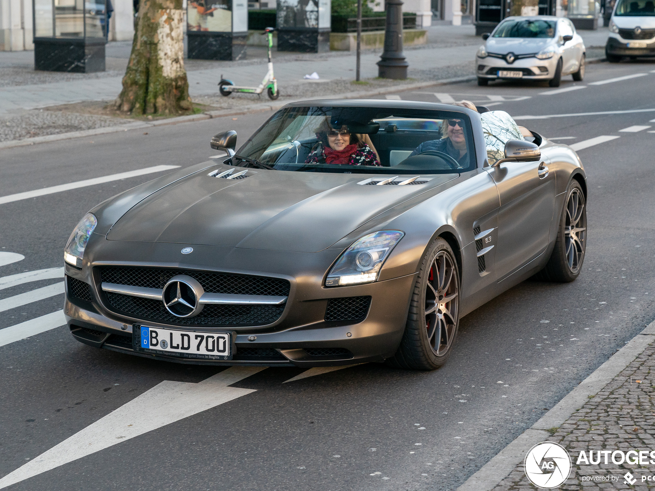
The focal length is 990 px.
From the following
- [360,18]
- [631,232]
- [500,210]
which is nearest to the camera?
[500,210]

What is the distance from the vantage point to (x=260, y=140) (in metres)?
6.36

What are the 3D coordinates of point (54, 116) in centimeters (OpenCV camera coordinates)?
(-446, -211, 1618)

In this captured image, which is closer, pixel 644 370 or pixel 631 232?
pixel 644 370

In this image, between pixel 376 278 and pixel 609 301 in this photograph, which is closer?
pixel 376 278

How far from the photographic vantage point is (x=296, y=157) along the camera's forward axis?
19.8 ft

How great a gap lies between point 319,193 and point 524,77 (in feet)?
61.6

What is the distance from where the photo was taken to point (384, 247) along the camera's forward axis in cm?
476

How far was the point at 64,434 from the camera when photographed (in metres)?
4.31

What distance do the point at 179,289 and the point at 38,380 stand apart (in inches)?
37.6

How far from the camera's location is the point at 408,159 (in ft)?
19.4

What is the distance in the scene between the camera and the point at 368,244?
4.74m

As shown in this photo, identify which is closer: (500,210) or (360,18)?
(500,210)

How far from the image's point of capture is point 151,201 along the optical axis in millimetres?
5444

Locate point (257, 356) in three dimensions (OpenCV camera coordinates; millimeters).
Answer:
(-331, 526, 4677)

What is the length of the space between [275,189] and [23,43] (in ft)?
86.8

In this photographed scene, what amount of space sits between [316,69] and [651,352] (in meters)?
21.1

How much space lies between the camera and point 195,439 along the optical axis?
4.26 m

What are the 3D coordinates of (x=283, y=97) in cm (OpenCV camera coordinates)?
(-87, -296, 1980)

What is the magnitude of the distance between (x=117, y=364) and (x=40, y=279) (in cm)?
197

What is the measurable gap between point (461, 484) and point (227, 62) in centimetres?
2387

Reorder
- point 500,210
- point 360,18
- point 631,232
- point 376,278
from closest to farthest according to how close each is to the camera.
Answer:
point 376,278 < point 500,210 < point 631,232 < point 360,18

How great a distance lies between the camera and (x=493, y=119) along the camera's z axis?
6.56 metres
